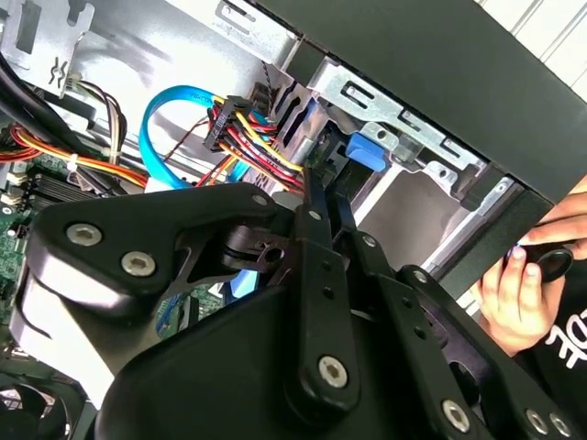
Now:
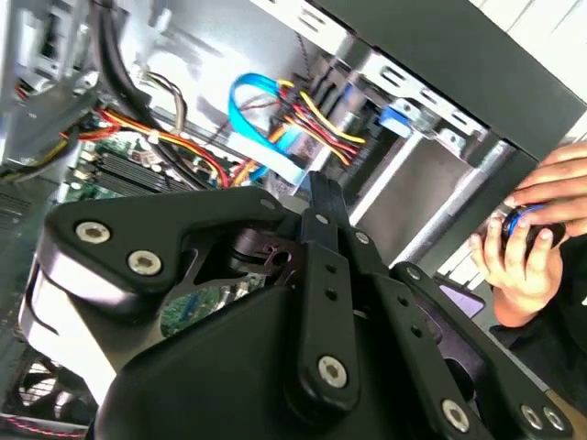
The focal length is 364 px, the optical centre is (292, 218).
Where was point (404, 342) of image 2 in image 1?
on the gripper
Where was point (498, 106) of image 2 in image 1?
[501, 135]
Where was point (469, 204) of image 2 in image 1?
[462, 255]
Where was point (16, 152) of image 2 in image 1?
out of view
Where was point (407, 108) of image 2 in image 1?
[381, 134]
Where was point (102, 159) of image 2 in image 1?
[34, 181]
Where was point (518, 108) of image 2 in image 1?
[528, 137]
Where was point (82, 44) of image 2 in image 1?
out of view
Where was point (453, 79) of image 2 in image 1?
[441, 98]
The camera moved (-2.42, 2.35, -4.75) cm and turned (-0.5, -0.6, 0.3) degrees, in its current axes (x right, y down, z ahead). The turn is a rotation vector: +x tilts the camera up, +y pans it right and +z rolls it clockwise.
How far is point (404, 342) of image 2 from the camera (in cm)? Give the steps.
Match in image 1: it moves with the camera, so can't triangulate
Depth ≈ 7.9 cm
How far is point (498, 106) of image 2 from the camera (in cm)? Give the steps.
Match in image 1: (501, 135)
Lens distortion: small
Without the rotation = (501, 135) rotated by (0.5, 0.6, -0.3) degrees = (506, 130)
Parallax in y = 130 - 106 = 24 px
Pixels from centre = 130 - 218 = -88 px
Depth = (focal length × move down - pixels from centre × move ahead) / parallax = (364 × 2.35 - (-88) × (-4.75)) / 24 = (855.4 - 418) / 24 = 437.4 / 24 = 18.2 cm
